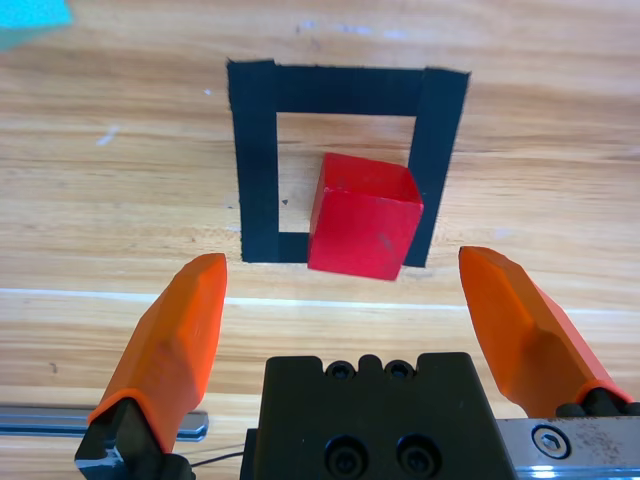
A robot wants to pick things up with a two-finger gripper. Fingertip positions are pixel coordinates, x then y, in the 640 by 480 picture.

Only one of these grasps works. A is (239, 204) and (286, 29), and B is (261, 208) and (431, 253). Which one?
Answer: B

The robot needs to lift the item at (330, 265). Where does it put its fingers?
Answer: [[282, 209], [425, 229]]

